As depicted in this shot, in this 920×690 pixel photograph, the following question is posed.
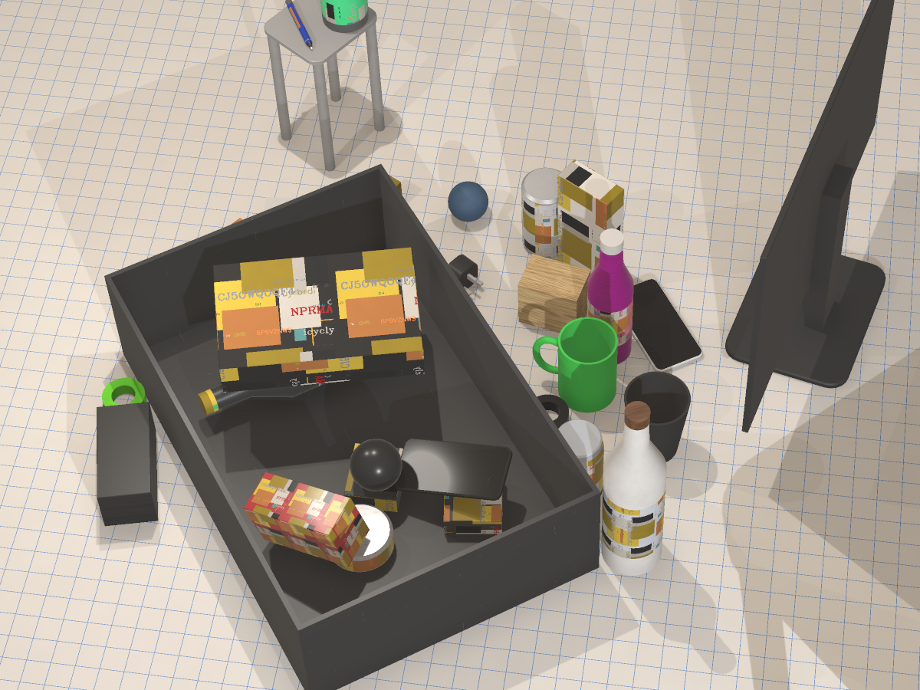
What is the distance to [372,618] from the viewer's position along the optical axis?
2.78 metres

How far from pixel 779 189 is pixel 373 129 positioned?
591mm

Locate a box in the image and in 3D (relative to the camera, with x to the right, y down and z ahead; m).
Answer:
(126, 464), at (-0.424, 0.152, 2.996)

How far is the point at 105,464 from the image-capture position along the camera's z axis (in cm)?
299.7

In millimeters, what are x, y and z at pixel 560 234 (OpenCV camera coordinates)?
(137, -151, 3203)

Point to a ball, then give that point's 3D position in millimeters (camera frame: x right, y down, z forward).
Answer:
(376, 464), at (-105, 150, 2951)

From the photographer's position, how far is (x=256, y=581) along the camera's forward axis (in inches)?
113.21

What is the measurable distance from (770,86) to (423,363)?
0.77 meters

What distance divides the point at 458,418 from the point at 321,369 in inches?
8.33

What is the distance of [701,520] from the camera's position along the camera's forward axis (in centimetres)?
299.3

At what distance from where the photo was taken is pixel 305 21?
323.7 centimetres

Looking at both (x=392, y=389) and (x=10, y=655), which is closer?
(x=10, y=655)

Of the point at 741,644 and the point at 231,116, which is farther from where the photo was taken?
the point at 231,116

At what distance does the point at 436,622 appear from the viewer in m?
2.86

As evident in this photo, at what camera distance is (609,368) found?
3.04 m

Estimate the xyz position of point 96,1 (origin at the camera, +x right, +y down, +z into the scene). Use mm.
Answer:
(-556, -525, 3598)

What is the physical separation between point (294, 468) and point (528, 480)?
0.999 ft

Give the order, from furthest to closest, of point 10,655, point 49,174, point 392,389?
point 49,174
point 392,389
point 10,655

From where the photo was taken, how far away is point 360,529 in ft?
9.58
